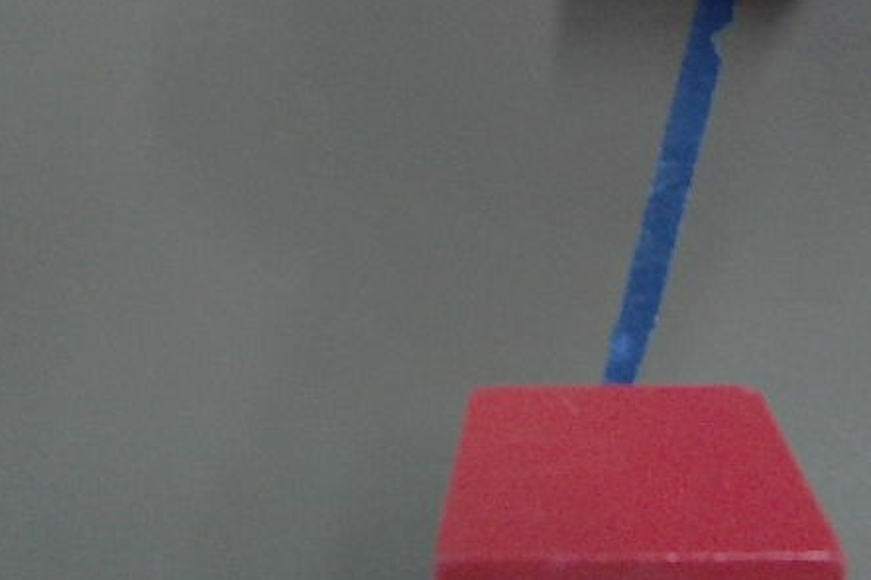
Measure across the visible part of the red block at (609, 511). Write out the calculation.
True size ≈ 4.8 cm
Edges: (447, 511), (820, 511)
Apparent size = 820 - 447 = 373 px
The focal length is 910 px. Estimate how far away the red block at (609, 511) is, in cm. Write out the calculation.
Depth = focal length * true size / apparent size = 910 * 4.8 / 373 = 11.7 cm
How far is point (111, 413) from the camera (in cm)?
23.2
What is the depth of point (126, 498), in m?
0.233
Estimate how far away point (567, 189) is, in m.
0.220
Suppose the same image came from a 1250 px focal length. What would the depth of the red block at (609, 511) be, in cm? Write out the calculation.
Depth = focal length * true size / apparent size = 1250 * 4.8 / 373 = 16.1 cm
